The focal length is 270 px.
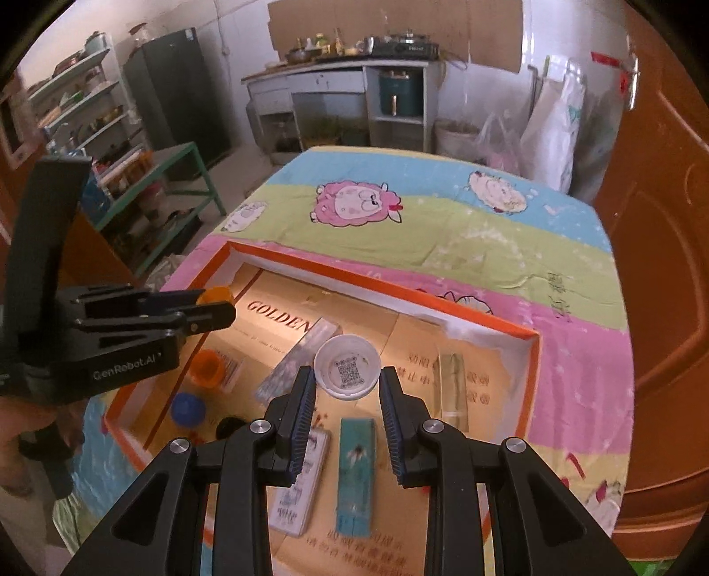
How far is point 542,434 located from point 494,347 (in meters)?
0.082

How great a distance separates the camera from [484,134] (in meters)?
0.838

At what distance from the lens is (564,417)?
0.497 feet

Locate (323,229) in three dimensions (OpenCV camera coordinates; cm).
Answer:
(-3.0, -8.5, 30.5)

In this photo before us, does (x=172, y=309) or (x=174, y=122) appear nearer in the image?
(x=172, y=309)

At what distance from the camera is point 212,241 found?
0.319m

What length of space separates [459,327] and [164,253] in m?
1.595

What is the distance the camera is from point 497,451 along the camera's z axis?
0.211ft

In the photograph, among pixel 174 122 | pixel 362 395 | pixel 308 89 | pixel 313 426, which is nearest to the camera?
pixel 362 395

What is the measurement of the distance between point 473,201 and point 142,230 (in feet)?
6.666

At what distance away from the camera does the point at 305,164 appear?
423 millimetres

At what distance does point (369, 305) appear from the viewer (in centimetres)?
23.0

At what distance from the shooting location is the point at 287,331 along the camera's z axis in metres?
0.223

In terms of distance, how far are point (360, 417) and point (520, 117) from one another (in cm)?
193.5

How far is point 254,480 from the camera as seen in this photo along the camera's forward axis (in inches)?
2.06

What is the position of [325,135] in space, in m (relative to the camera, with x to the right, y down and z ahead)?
(-0.158, -1.120, 1.575)

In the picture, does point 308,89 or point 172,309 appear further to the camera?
point 308,89

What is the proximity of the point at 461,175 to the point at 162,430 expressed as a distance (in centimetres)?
47.7

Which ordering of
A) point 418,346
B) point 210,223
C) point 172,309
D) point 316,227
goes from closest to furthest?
point 172,309, point 418,346, point 316,227, point 210,223

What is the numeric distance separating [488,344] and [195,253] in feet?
1.130

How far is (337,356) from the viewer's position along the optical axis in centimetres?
12.3

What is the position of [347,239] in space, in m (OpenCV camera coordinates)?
(-0.003, -0.069, 0.289)
